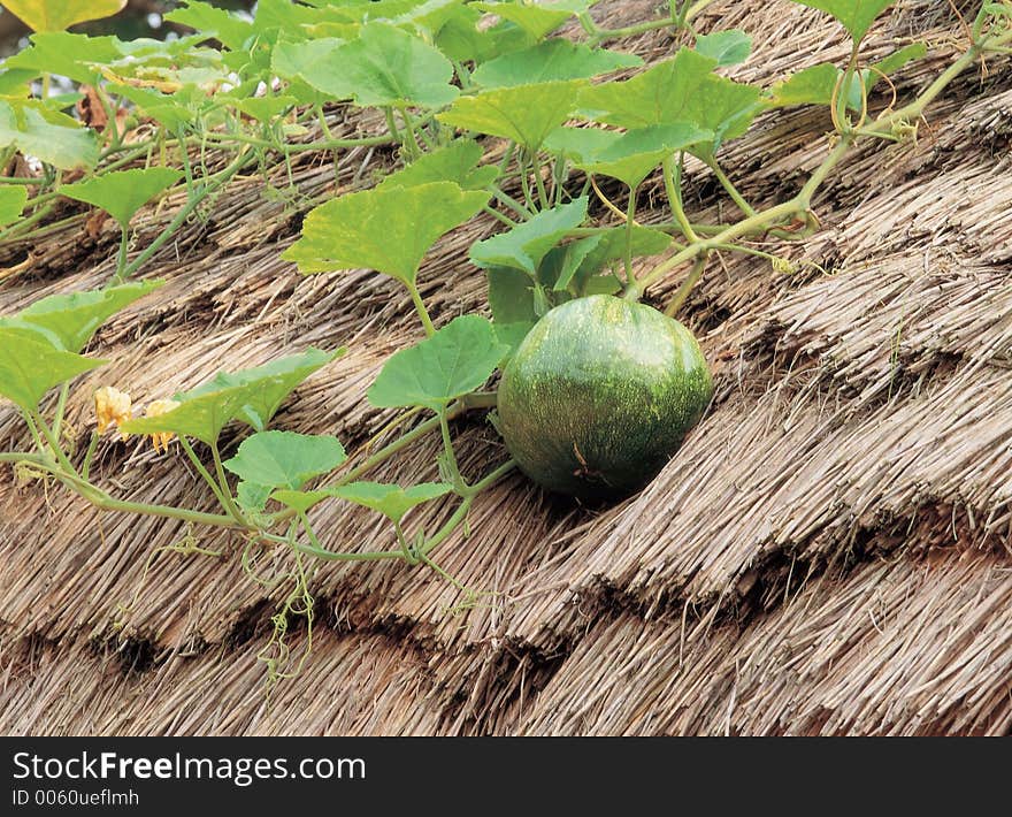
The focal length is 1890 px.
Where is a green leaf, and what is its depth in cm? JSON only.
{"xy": [383, 228], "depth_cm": 216.6}
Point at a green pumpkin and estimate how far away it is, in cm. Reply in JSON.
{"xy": [602, 396], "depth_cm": 204.3}
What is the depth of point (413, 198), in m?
2.13
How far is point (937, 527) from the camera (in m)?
1.80
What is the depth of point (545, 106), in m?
2.20
